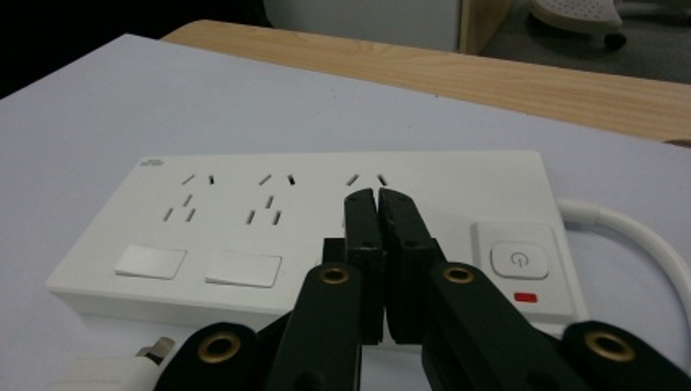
* **point x=523, y=180 z-depth:** 148 millimetres
* **lens-to-point x=492, y=264 distance:** 122 millimetres
* **farther item, point x=589, y=188 vs point x=522, y=188:** Point x=589, y=188
